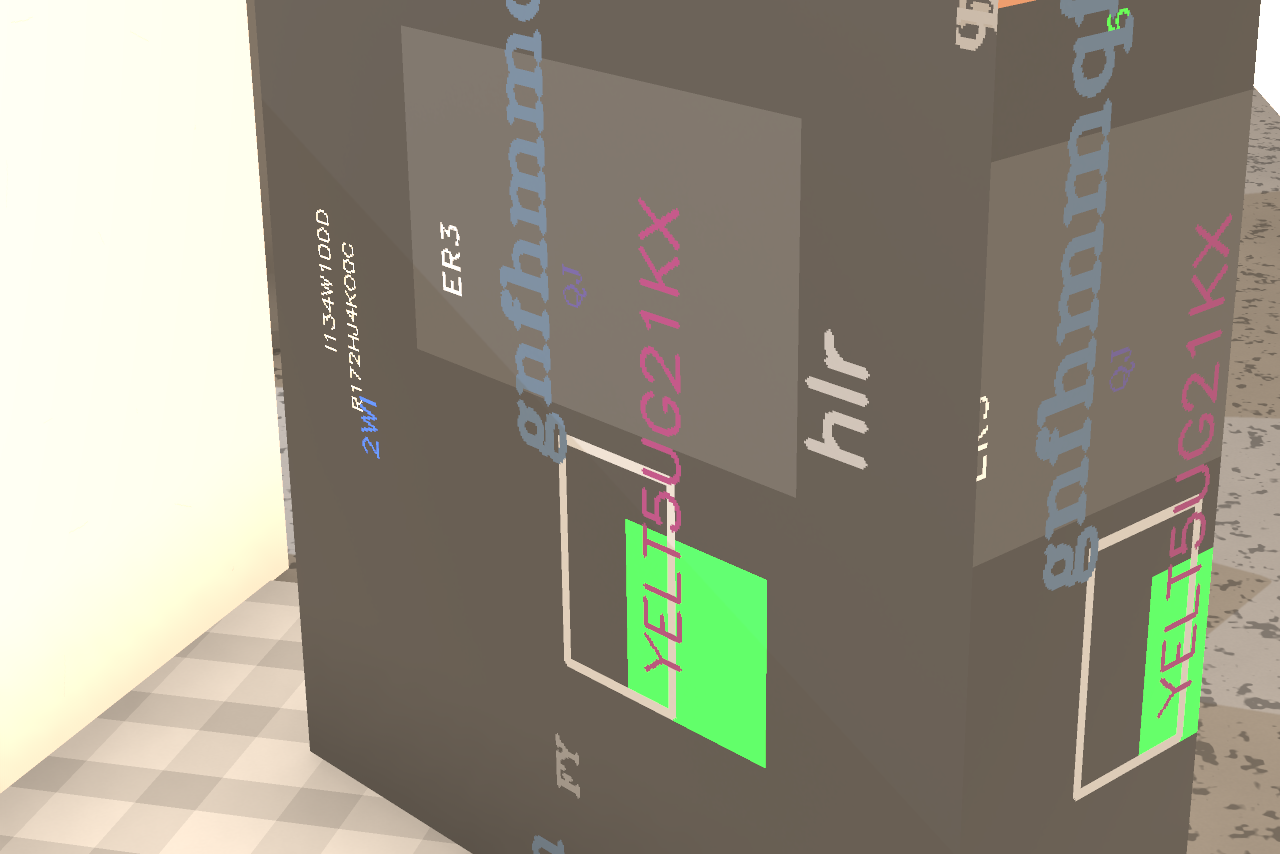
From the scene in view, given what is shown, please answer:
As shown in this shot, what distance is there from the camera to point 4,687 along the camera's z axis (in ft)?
1.518

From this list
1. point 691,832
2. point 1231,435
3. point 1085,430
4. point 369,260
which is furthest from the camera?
point 1231,435

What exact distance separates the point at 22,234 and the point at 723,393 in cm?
17.1

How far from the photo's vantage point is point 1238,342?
718 mm

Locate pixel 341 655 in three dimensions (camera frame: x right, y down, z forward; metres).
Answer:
(-0.060, 0.046, 0.459)

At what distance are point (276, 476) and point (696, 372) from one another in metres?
0.226

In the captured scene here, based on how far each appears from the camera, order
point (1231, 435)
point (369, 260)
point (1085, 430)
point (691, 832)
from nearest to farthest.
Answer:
1. point (1085, 430)
2. point (691, 832)
3. point (369, 260)
4. point (1231, 435)

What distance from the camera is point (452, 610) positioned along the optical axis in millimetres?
424

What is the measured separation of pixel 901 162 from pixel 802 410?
0.045m

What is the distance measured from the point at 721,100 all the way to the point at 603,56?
0.026m

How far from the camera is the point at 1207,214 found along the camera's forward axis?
1.106 feet

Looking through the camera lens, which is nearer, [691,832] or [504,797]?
[691,832]

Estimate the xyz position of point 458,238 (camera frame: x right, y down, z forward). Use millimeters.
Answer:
(-31, -33, 392)

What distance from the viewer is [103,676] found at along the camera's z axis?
49.6cm

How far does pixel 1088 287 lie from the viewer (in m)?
0.321

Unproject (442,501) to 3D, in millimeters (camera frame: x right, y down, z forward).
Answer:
(-36, 14, 417)

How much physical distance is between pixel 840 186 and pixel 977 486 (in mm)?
46

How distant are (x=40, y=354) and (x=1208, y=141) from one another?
243mm

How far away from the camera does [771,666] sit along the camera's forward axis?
35.9 centimetres

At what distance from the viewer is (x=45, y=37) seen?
17.67 inches

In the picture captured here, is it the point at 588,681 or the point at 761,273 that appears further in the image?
the point at 588,681

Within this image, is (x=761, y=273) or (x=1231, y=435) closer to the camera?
(x=761, y=273)

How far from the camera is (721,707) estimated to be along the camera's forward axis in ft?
1.217
